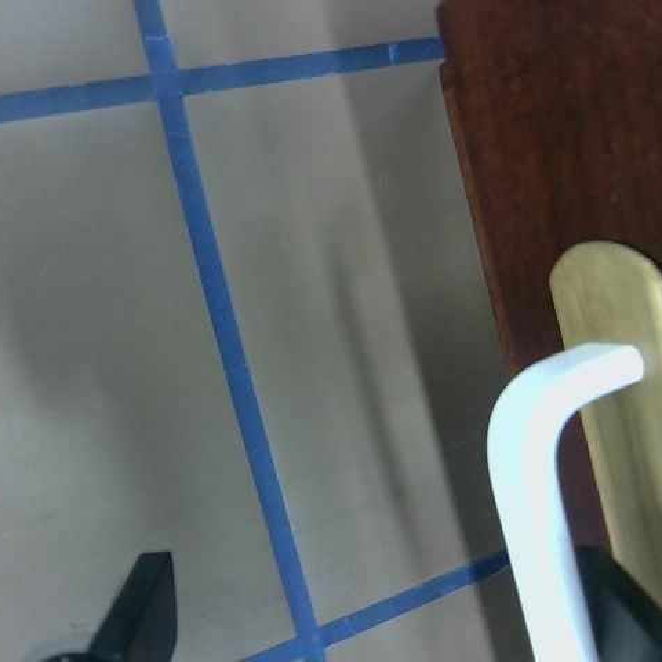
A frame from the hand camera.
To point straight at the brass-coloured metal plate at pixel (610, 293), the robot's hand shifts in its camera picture up.
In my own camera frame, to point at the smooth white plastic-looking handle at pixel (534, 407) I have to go up.
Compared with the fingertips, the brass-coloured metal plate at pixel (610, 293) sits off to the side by two inches to the right.
